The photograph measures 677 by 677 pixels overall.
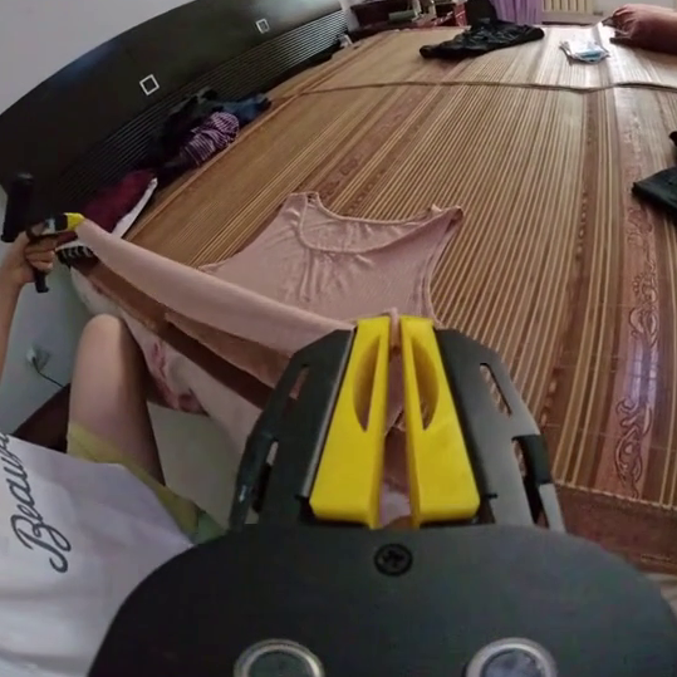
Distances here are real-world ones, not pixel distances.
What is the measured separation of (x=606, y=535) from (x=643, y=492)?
0.202 ft

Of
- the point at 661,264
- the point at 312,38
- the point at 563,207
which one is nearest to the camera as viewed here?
the point at 661,264

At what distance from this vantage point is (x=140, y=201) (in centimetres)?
114.1

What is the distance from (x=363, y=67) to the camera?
1369mm

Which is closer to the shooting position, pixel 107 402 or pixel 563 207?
pixel 563 207

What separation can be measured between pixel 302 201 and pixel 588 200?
64.6 centimetres

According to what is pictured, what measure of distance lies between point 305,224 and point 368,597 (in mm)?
781

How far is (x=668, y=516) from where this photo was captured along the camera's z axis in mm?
242

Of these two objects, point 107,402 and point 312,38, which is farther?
point 312,38

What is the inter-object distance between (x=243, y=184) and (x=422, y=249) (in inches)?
26.29

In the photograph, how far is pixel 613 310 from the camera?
15.30 inches

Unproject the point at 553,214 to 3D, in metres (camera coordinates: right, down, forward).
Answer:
(0.397, -0.224, 0.547)

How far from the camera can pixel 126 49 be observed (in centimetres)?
116.9

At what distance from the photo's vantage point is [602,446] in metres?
0.32

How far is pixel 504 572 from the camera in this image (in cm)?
4.5

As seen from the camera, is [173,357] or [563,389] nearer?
[563,389]

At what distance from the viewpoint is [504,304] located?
495 mm

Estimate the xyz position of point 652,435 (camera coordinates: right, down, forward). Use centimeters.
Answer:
(34.3, 12.6, 29.1)

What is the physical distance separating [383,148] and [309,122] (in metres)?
0.44

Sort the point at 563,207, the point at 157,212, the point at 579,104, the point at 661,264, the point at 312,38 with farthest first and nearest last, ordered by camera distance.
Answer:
the point at 312,38 → the point at 157,212 → the point at 579,104 → the point at 563,207 → the point at 661,264

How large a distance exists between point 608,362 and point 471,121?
77.5 centimetres

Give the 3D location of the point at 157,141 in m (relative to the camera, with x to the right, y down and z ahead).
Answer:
(-0.839, -0.825, 1.317)

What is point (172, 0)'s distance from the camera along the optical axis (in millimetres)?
1198
